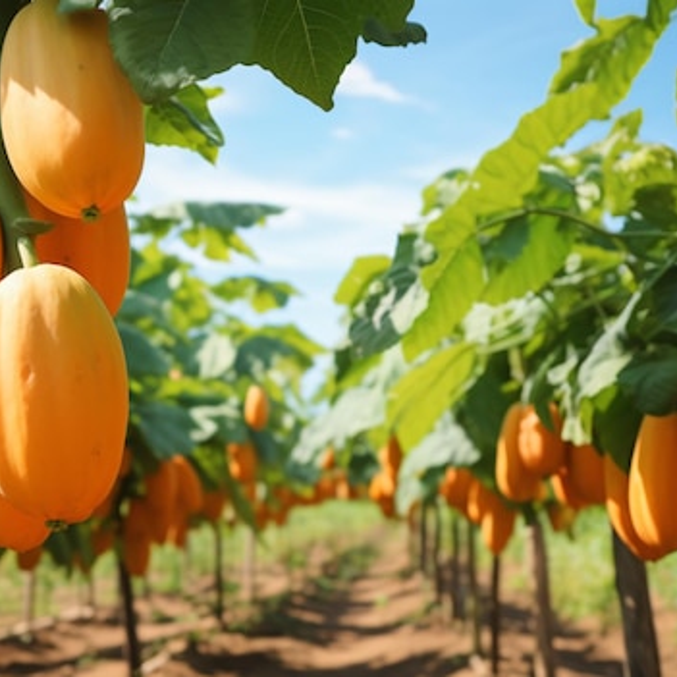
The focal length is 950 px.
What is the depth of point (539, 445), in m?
2.39
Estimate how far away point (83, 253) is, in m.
0.77
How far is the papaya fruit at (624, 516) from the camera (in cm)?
175.4
